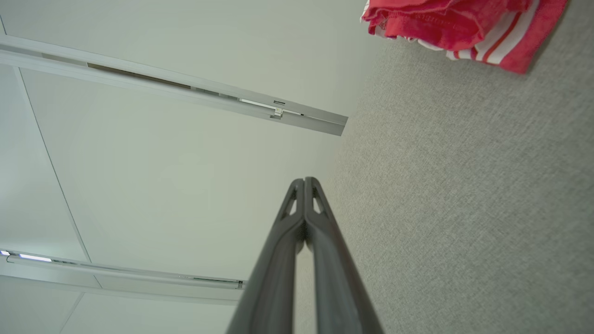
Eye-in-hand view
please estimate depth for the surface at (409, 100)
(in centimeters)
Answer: Somewhere near 24.8 centimeters.
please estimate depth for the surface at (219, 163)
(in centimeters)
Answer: Somewhere near 83.9 centimeters.
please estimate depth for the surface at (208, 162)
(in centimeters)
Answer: Somewhere near 83.5 centimeters.
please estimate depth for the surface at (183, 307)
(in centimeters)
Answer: Somewhere near 118.3 centimeters.
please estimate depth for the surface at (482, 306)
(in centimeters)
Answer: Somewhere near 13.9 centimeters.
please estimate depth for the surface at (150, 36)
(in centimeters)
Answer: Somewhere near 59.7 centimeters.
